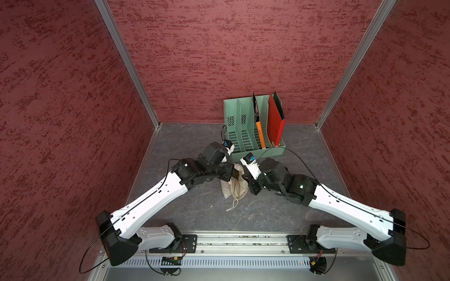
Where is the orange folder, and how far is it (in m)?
(255, 104), 0.907 m
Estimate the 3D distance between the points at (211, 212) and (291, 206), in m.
0.411
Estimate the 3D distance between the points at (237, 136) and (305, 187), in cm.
70.1
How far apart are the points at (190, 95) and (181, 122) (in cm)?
25.9
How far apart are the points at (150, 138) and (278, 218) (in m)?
0.968
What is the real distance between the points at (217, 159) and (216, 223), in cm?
44.7
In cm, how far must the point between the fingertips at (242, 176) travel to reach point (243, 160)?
12.1
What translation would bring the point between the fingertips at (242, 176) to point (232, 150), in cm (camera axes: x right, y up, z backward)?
-4.2, 11.2, 5.4
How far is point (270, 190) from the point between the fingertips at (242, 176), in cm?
16.4
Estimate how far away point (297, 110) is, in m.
1.179
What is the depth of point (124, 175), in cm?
89.2
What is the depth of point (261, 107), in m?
1.066
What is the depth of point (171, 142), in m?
1.126
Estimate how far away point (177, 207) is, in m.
0.863
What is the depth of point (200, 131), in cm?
119.6
